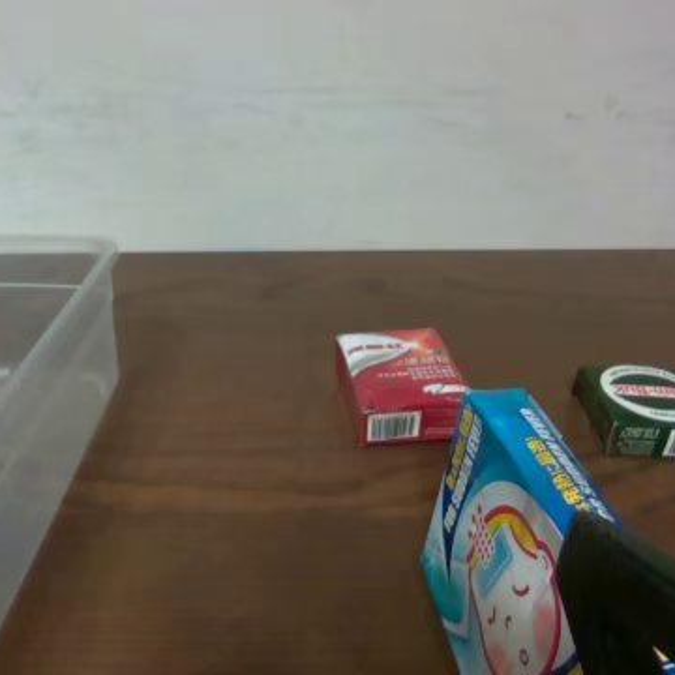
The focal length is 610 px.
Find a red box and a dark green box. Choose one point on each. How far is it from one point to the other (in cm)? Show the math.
Red box: at (398, 387), depth ≈ 35.5 cm
Dark green box: at (651, 409), depth ≈ 34.4 cm
Gap across the image ≈ 14.3 cm
Depth gap = 35.5 - 34.4 = 1.1 cm
Total distance = √(gap across the image² + depth gap²) = √(14.3² + 1.1²) = 14.3 cm
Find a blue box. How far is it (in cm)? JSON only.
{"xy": [507, 535], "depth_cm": 20.5}
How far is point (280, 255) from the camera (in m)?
0.60
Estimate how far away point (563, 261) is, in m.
0.58
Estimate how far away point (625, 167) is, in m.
0.55
